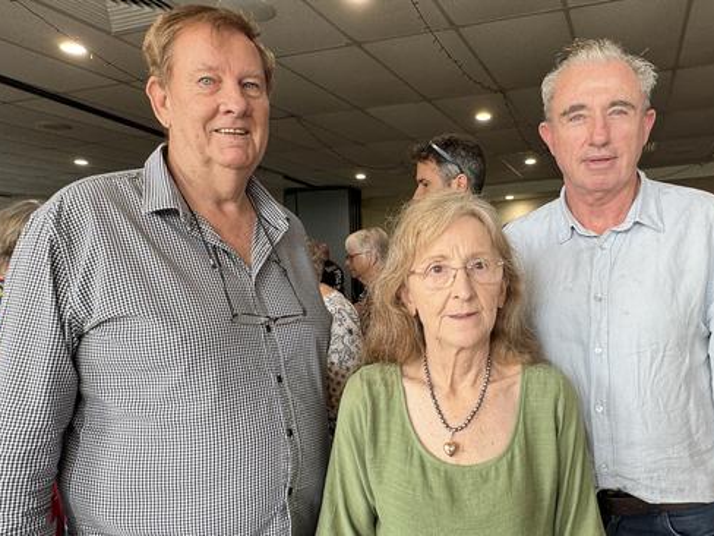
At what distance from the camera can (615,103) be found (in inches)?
50.7

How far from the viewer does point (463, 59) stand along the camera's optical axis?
4.45 m

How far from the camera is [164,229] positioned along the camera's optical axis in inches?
46.1

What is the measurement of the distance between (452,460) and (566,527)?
28cm

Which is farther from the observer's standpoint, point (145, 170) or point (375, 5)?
point (375, 5)

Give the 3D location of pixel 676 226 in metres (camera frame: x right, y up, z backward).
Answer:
(0.76, 0.10, -1.30)

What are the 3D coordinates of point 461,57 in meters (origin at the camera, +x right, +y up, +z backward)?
(0.82, 1.65, -4.42)

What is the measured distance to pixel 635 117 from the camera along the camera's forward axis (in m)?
1.30

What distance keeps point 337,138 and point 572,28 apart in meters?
3.57

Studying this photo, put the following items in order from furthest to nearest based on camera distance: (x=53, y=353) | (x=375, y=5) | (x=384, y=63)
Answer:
(x=384, y=63) → (x=375, y=5) → (x=53, y=353)

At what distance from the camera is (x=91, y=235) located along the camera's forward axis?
3.56 feet

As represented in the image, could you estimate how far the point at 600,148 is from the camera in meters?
1.29

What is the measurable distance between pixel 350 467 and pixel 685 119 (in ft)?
22.2

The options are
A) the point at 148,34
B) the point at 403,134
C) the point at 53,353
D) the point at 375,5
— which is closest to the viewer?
the point at 53,353

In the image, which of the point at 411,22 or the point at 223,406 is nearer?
the point at 223,406

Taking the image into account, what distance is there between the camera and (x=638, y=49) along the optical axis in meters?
4.21

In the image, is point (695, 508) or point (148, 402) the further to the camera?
point (695, 508)

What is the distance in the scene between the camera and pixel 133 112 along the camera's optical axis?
5.85m

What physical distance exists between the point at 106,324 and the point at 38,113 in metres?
5.76

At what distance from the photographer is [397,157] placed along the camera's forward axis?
8120mm

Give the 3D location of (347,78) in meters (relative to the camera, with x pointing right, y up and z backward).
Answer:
(-0.08, 1.61, -4.85)

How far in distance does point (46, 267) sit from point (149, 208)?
22cm

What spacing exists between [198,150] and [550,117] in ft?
2.82
